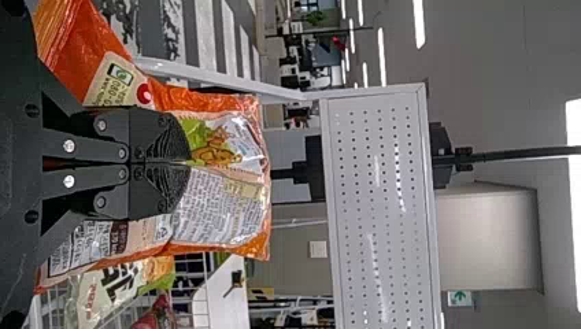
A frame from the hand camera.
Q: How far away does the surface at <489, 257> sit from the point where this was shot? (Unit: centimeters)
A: I'd estimate 211.2 centimeters.
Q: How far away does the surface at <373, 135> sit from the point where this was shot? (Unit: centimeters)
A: I'd estimate 53.3 centimeters.
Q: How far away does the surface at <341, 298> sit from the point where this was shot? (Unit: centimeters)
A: I'd estimate 54.4 centimeters.
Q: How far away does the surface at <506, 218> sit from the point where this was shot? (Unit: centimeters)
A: I'd estimate 210.3 centimeters.
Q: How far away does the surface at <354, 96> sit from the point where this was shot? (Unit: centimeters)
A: I'd estimate 52.9 centimeters.
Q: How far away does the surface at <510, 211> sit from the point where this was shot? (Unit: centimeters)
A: I'd estimate 210.0 centimeters.
